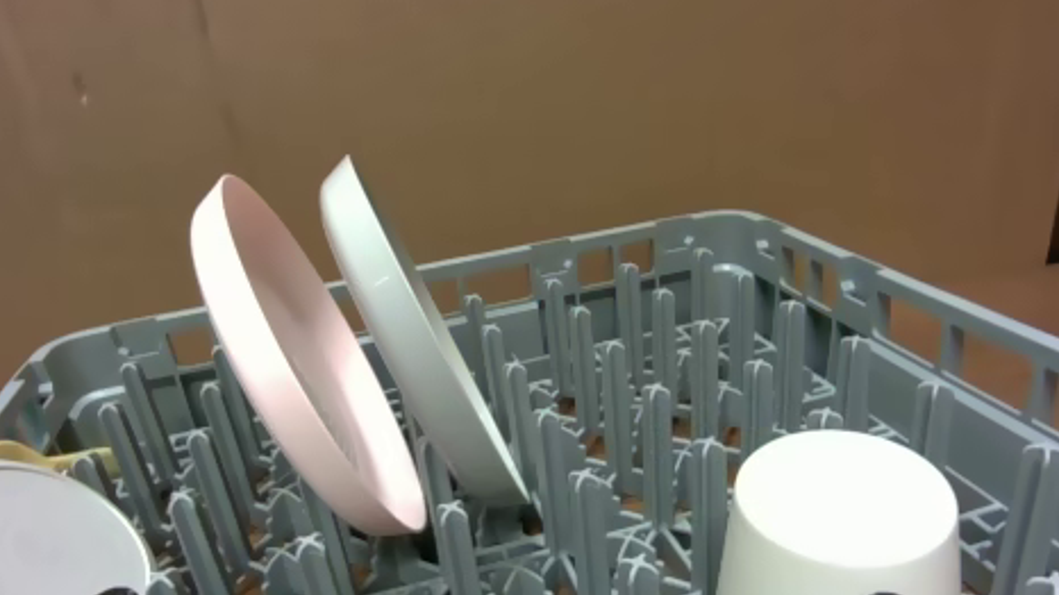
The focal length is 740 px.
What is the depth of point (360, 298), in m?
0.274
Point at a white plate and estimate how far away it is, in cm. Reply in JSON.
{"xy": [385, 285], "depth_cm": 27.0}
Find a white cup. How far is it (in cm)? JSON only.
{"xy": [846, 509], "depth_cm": 19.6}
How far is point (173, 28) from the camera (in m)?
0.522
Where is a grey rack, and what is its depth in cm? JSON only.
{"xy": [417, 593], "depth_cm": 33.4}
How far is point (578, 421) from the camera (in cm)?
47.1
